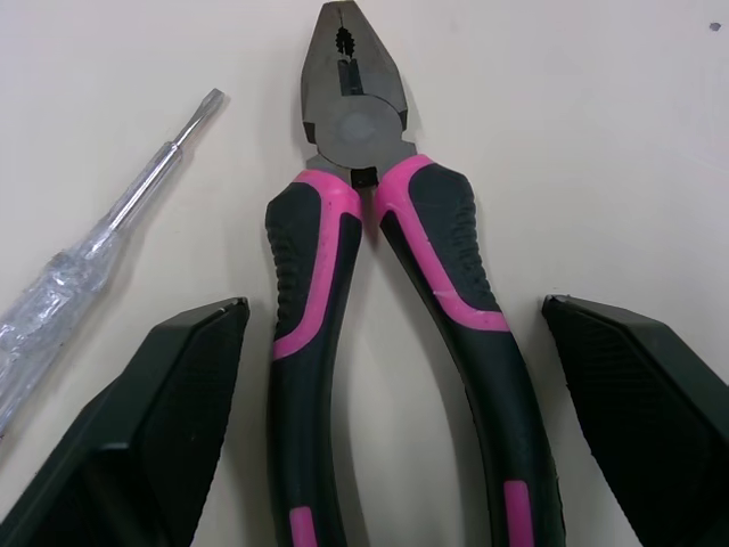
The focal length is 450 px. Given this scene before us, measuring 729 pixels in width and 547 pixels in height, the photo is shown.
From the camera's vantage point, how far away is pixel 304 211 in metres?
0.094

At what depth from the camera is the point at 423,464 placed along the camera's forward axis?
0.093 m

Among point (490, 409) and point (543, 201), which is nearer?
point (490, 409)

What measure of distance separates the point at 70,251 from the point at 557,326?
11.7 centimetres

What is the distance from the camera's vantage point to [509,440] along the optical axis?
3.03 inches

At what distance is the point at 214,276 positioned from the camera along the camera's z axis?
110mm

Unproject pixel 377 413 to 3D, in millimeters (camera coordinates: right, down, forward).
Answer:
(3, 31, 97)

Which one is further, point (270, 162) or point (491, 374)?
point (270, 162)

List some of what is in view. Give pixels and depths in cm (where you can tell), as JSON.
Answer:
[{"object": "clear-handled screwdriver", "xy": [101, 241]}, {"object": "pliers", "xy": [350, 125], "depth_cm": 10.6}]

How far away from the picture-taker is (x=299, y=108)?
5.02 inches

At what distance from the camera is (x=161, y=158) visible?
12.3 cm

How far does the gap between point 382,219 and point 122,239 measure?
0.068 meters

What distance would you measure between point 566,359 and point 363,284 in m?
0.047

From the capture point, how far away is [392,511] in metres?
0.090

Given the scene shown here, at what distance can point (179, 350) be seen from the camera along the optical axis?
0.223ft

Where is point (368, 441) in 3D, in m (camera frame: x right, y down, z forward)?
(0.001, 0.036, 0.095)

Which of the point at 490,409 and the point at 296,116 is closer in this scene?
the point at 490,409

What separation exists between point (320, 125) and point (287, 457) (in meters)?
0.072
